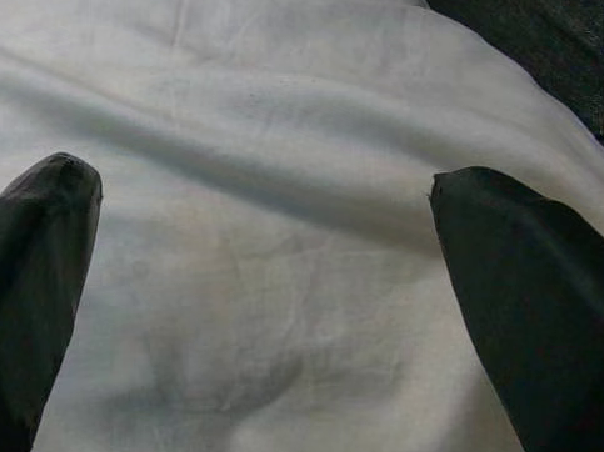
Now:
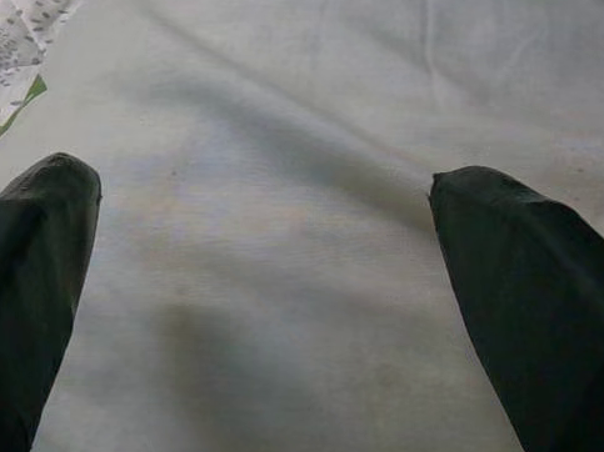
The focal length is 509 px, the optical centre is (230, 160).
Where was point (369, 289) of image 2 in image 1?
[114, 205]
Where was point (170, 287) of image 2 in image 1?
out of view
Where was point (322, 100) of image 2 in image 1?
[87, 78]
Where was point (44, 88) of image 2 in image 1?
out of view
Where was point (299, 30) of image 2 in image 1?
[81, 31]
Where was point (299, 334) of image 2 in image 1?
hidden
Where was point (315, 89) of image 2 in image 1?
[84, 71]
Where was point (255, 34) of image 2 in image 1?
[47, 38]
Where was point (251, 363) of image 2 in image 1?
hidden
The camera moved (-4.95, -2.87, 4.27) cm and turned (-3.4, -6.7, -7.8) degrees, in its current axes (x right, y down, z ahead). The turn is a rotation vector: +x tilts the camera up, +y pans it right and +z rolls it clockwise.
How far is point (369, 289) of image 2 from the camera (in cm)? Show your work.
Same point in image 1: (114, 205)
Lens distortion: small
Without the rotation = (114, 205) rotated by (3.4, 6.7, 7.8) degrees = (172, 162)
Disparity in x = 172 - 369 = -197 px
Pixels from centre = 172 - 230 = -58 px
Depth = (focal length * move right - pixels from centre * move ahead) / disparity = (509 * (-4.95) - (-58) * 4.27) / (-197) = (-2519.55 - (-247.66)) / (-197) = -2271.89 / (-197) = 11.5 cm
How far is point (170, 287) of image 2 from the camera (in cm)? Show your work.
Same point in image 1: out of view, so can't triangulate
Depth by eye ≈ 12.8 cm
